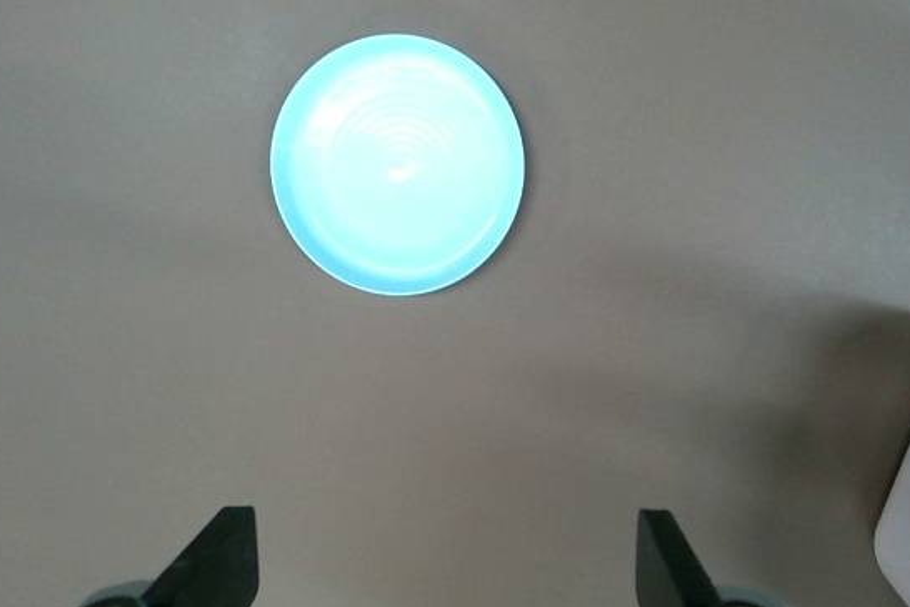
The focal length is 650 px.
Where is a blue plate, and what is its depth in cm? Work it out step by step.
Pixel: (399, 167)
Edge pixels: (398, 35), (398, 294)
Span in pixels = 294 - 35 = 259 px
True span ~ 18.5 cm
Depth = focal length * true span / span in pixels = 650 * 18.5 / 259 = 46.4 cm
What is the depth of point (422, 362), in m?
0.51
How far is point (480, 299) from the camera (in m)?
0.50
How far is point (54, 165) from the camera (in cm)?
50.1
